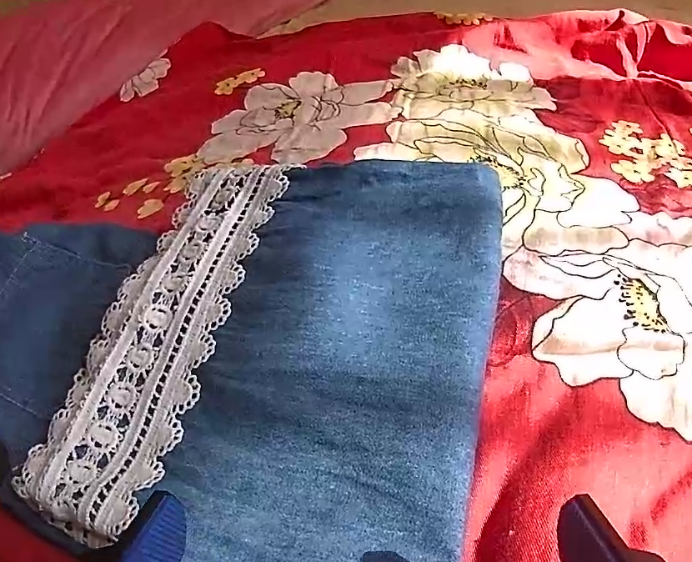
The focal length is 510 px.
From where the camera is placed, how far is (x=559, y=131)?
343 millimetres

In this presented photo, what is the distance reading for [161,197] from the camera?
0.363 metres

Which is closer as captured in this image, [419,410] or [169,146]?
[419,410]

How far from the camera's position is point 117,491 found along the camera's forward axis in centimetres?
17.1

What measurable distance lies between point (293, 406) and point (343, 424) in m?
0.020

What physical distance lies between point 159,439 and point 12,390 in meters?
0.105

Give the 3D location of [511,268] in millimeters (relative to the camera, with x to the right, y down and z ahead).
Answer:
(77, -7, 231)

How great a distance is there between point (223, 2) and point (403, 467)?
33.13 inches

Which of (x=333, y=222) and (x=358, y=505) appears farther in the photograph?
(x=333, y=222)

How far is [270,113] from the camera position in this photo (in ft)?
1.369

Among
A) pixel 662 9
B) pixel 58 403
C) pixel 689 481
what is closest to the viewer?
pixel 689 481

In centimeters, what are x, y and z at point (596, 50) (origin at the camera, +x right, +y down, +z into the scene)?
(24.6, -24.5, 44.0)

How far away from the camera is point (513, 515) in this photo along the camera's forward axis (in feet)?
0.489

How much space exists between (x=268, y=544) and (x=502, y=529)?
79 millimetres

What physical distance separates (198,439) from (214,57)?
0.626 metres

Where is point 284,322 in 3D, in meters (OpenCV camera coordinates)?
(-0.025, 0.017, 0.211)

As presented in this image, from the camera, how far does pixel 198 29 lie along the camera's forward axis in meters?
0.695

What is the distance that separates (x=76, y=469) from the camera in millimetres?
178

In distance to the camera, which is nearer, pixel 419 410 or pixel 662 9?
pixel 419 410

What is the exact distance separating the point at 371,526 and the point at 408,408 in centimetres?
4.5

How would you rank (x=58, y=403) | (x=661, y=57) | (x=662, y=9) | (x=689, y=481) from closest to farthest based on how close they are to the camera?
1. (x=689, y=481)
2. (x=58, y=403)
3. (x=661, y=57)
4. (x=662, y=9)

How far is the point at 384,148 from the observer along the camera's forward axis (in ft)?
1.111

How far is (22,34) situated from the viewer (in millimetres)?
549
